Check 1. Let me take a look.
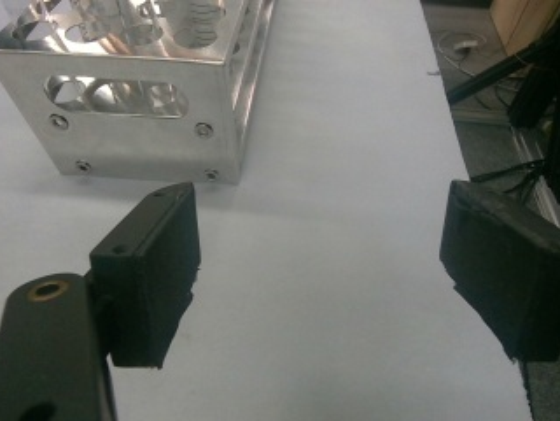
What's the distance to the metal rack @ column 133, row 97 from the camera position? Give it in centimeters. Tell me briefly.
Close to 18 cm.
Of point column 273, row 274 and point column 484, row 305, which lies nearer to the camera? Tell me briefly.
Point column 484, row 305, I think.
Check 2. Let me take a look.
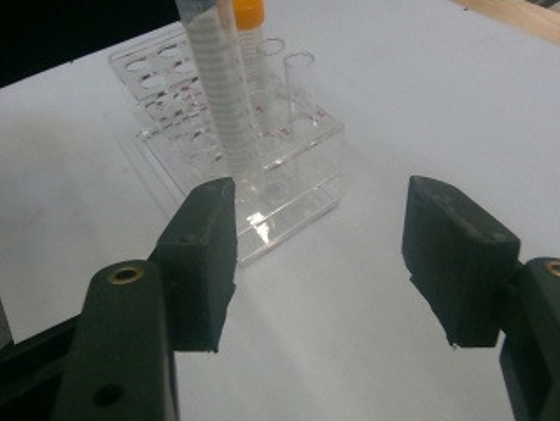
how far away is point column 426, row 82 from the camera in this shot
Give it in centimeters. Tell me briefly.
Maybe 33 cm.
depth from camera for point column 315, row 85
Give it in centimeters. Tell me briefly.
Roughly 34 cm.
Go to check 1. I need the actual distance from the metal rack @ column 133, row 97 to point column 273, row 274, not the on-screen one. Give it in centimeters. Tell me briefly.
About 10 cm.
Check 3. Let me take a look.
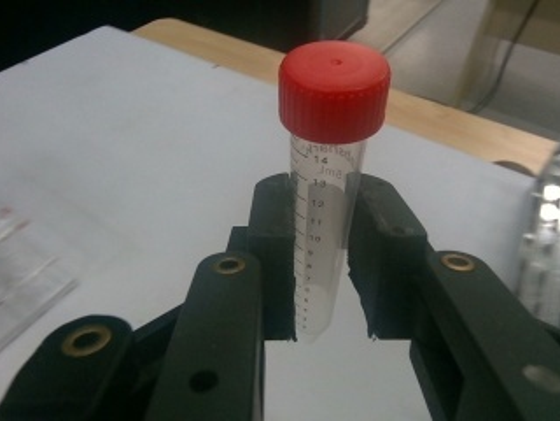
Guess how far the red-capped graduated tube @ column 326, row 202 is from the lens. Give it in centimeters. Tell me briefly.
The red-capped graduated tube @ column 326, row 202 sits about 8 cm away.
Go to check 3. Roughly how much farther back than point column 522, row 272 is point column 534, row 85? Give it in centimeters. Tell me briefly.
Roughly 145 cm.
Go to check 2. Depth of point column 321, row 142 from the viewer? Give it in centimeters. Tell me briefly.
Its depth is about 20 cm.
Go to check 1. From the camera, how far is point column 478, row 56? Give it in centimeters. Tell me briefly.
About 162 cm.
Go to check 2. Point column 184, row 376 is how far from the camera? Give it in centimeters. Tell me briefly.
Roughly 20 cm.
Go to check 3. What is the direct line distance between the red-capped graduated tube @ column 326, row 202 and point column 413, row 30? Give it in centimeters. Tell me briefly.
The distance is about 238 cm.
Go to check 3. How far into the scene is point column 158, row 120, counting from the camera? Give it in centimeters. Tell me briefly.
Looks like 39 cm.
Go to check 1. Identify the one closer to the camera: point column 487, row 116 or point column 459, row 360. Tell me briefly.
The nearer one is point column 459, row 360.
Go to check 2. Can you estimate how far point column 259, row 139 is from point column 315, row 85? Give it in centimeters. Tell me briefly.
I'd say 16 cm.
